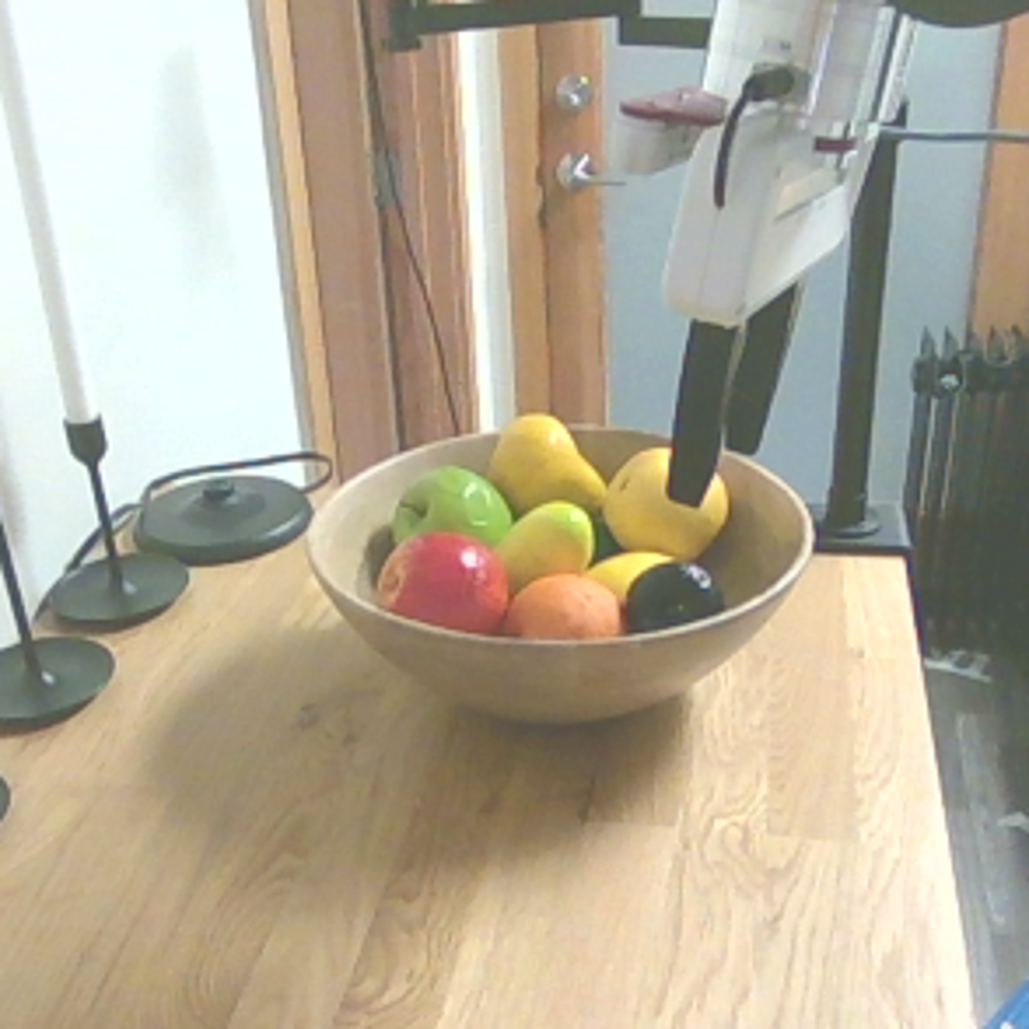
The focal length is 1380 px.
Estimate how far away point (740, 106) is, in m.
0.538
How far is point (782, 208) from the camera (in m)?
0.595
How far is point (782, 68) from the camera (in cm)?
57.6
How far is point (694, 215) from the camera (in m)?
0.561
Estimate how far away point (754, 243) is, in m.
0.559
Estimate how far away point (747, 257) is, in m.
0.558
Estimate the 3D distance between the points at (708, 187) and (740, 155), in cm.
1.7
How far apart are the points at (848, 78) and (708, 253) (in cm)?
9.9
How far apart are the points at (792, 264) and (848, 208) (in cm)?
10.1
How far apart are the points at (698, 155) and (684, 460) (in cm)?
14.9
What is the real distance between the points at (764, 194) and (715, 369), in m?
0.091
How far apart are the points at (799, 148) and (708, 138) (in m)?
0.048
